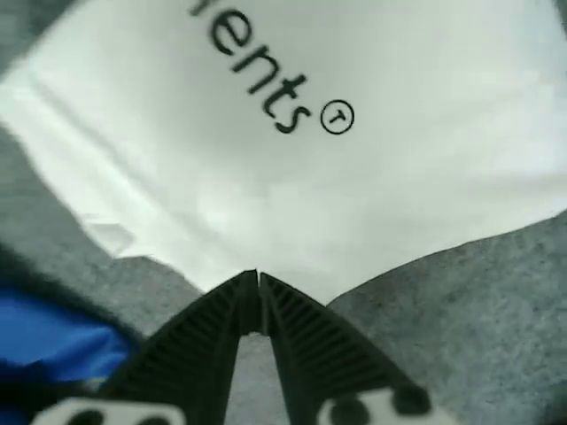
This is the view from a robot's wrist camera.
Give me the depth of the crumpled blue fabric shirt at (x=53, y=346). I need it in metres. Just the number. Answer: 0.194
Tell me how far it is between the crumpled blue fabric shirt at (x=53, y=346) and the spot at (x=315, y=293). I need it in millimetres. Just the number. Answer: 130
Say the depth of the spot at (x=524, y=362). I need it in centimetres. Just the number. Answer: 22.8
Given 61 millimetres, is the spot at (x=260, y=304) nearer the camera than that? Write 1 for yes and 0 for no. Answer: 0
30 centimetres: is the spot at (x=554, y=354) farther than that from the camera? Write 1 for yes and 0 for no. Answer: 0
